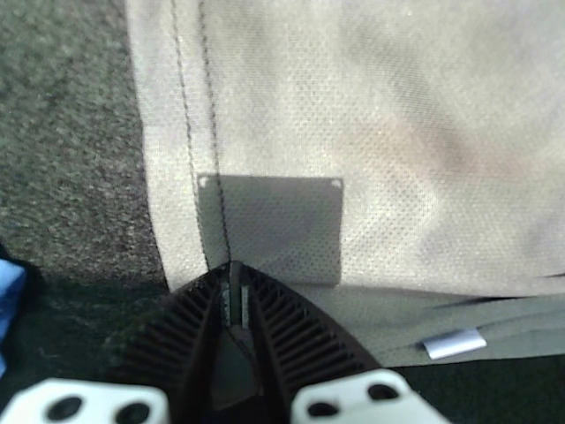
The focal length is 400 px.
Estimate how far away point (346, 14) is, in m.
0.109
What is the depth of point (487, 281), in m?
0.132
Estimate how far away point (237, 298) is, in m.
0.120
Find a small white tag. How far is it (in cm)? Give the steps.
Position in the image: (453, 344)
Edges: (426, 350), (481, 336)
Span in pixels = √((481 − 426)² + (350 − 336)²) = 57 px
Actual span ≈ 2.0 cm
Distance = focal length × actual span ÷ span in pixels = 400 × 2.0 ÷ 57 = 14.0 cm
